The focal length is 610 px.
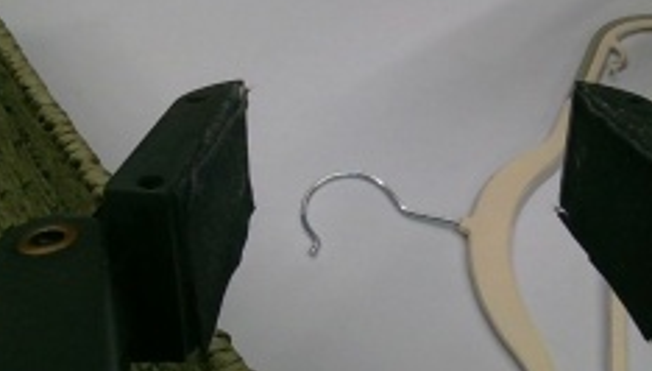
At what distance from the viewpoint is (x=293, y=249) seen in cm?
28.5

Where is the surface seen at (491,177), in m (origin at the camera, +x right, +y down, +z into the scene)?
(0.087, -0.004, 0.313)

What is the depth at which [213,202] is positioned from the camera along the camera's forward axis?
3.46 inches

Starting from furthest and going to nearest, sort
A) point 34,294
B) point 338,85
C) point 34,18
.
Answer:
point 34,18, point 338,85, point 34,294

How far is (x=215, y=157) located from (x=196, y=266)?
1.6cm

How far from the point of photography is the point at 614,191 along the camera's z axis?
8.6 centimetres

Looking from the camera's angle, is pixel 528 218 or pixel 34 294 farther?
pixel 528 218

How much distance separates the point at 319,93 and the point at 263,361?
15.6 cm

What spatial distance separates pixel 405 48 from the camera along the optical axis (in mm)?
373

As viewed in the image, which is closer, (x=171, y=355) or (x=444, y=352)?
(x=171, y=355)

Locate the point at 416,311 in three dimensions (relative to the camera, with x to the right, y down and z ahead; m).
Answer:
(0.040, 0.054, 0.267)

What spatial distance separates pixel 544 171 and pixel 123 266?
10.83 inches

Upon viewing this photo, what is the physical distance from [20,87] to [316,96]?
18.3 cm

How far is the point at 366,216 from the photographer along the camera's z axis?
0.971ft

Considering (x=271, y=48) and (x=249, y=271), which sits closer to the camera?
(x=249, y=271)

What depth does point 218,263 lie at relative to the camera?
9.2 cm

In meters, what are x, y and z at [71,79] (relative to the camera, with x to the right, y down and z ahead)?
(-0.144, -0.061, 0.350)

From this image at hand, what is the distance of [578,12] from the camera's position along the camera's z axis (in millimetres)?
401

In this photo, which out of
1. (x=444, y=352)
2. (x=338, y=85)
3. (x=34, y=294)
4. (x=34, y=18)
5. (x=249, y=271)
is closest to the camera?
(x=34, y=294)

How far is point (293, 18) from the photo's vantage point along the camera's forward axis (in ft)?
1.28

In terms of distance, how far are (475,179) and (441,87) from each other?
70 millimetres

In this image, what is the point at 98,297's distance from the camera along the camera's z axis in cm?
6.8
